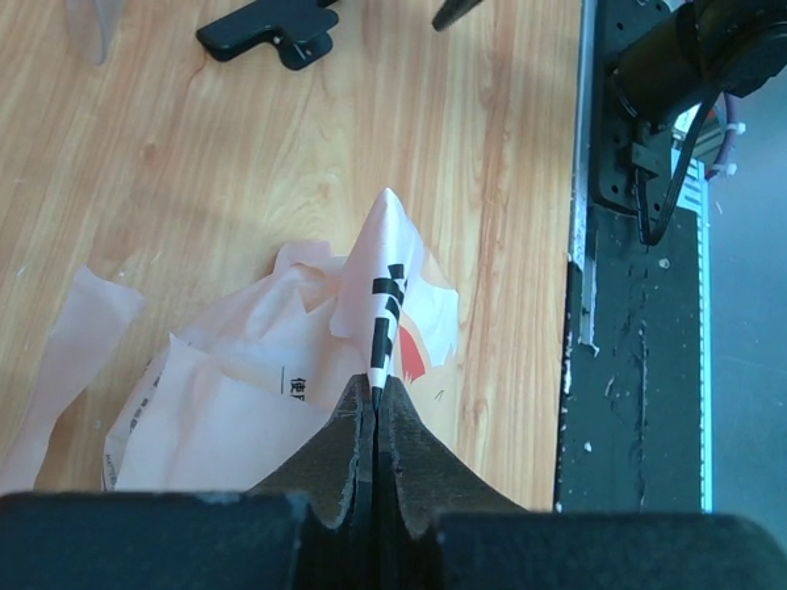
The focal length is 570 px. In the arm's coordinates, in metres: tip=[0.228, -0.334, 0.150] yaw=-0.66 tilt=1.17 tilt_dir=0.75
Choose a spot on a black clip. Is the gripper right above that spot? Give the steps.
Black clip: at (294, 40)
Going straight down, the gripper lands at: (271, 423)
Offset right in the picture ≈ -0.004 m
Offset up in the picture ≈ 0.204 m
Picture right, in the arm's axes = (cos(yaw), sin(yaw)) = (cos(-0.66), sin(-0.66)) = (0.790, -0.613)
Picture up, in the arm's axes = (-sin(yaw), cos(yaw)) = (0.613, 0.790)
Move = offset right × picture right + offset up × picture up = -0.004 × (0.790, -0.613) + 0.204 × (0.613, 0.790) = (0.122, 0.164) m
New position = tip + move = (0.228, -0.334) + (0.122, 0.164) = (0.350, -0.170) m
Distance to move = √(0.122² + 0.164²) = 0.204 m
Lined up (within 0.02 m)? 0.204 ≥ 0.02, so no
